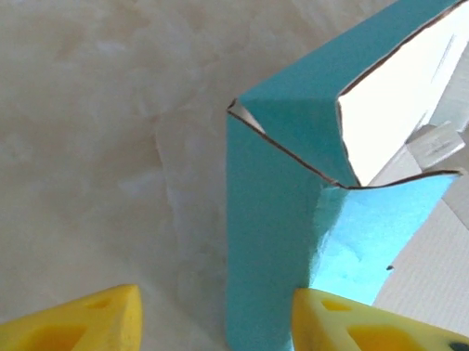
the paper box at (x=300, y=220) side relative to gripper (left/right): right
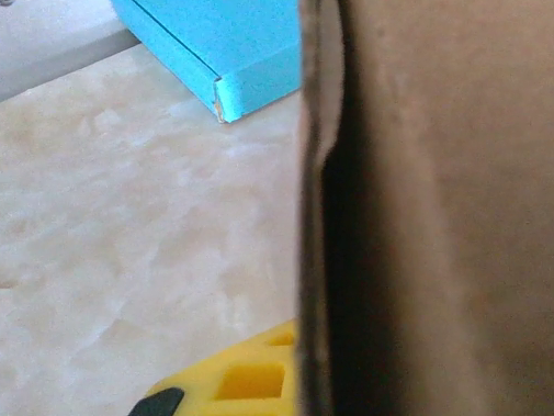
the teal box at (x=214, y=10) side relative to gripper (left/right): left
